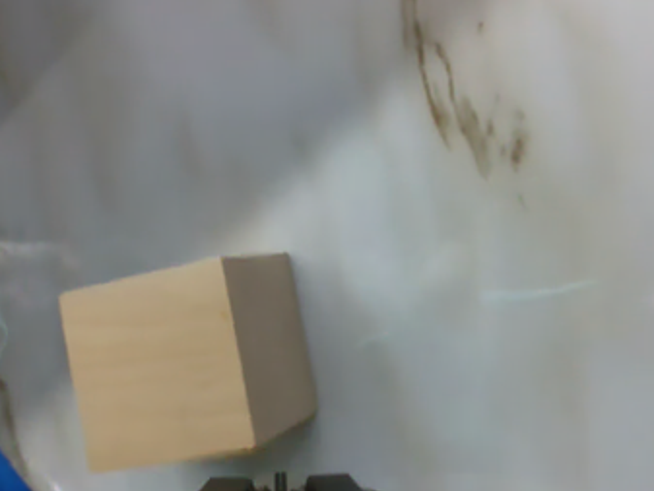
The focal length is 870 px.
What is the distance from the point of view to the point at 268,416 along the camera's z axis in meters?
0.275

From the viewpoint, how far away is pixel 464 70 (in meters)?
0.302

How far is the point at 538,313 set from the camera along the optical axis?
0.293 meters

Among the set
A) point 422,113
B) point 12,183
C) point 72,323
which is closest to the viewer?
point 72,323

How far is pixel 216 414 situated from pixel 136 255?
10.0 centimetres

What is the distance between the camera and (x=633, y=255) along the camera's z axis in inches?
11.17

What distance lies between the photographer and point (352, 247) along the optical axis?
0.314 meters

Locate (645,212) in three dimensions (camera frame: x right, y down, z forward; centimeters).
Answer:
(10.1, -1.0, 28.3)

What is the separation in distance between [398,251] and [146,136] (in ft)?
0.364

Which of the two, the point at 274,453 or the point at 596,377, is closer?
the point at 596,377

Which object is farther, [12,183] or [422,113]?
[12,183]

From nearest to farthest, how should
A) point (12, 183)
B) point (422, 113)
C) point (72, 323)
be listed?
1. point (72, 323)
2. point (422, 113)
3. point (12, 183)

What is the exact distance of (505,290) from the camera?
0.296 m

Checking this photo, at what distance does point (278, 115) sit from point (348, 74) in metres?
0.030

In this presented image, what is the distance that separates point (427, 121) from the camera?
0.306 meters

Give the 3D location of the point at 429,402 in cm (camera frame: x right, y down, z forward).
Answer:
(3.5, 5.4, 30.4)

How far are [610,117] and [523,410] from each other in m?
0.100

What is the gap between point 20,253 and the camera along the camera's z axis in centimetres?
36.0

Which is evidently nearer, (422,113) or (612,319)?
(612,319)

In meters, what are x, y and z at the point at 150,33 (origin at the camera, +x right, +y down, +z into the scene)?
(-0.069, -0.083, 0.341)

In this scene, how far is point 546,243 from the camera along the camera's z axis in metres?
0.292

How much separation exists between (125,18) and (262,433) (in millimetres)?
178

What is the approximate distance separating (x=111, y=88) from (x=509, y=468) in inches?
8.16
